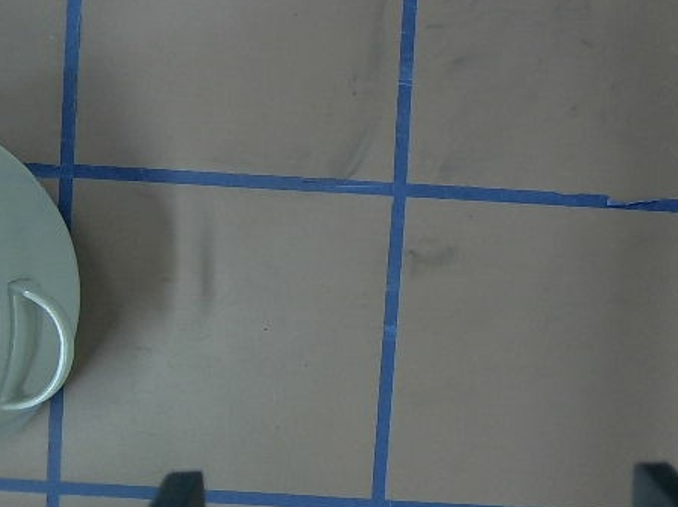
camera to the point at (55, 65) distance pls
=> About 50.7 centimeters.
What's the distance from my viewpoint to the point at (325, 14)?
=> It's about 49.7 centimeters away.
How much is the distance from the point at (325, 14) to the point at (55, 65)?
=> About 19.9 centimeters apart.
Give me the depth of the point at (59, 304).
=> Roughly 43.2 centimeters from the viewpoint.
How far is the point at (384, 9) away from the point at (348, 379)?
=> roughly 27.2 centimeters
